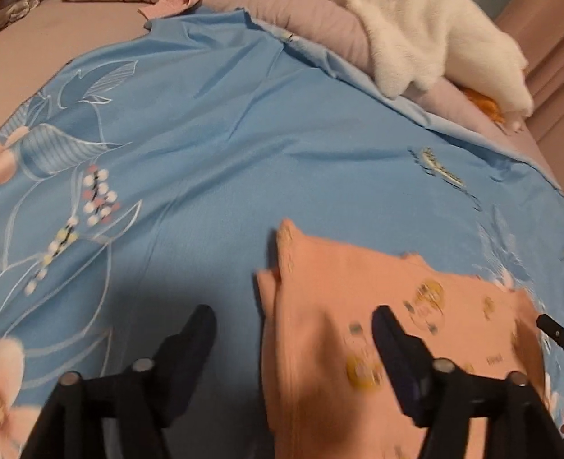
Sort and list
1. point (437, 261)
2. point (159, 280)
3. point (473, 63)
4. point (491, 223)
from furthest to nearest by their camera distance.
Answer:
point (473, 63), point (491, 223), point (437, 261), point (159, 280)

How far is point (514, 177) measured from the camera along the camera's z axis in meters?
0.41

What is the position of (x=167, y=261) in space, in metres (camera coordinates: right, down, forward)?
(-0.067, 0.018, 0.151)

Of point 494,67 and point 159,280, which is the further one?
point 494,67

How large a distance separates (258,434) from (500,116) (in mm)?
714

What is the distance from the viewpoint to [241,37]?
0.977 feet

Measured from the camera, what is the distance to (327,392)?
0.12 metres

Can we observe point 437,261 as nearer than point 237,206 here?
No

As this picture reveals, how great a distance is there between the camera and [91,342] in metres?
0.11

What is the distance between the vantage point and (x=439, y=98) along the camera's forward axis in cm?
36.5

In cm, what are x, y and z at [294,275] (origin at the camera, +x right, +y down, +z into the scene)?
(0.7, 2.7, 15.9)

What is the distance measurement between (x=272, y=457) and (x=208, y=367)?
64mm

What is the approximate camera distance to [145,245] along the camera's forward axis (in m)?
0.15

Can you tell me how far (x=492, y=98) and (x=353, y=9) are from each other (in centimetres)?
35.1

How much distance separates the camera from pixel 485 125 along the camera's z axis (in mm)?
383

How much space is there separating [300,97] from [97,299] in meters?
0.27

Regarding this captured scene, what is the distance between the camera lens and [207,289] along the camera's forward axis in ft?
0.50

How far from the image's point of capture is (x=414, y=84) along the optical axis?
35.4 cm

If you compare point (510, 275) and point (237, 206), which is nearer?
point (237, 206)

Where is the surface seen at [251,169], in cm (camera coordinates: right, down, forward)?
(-2.2, -4.4, 20.0)

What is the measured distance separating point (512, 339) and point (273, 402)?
28.7 cm

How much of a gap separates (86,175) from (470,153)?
1.727 ft

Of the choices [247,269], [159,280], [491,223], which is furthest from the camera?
[491,223]
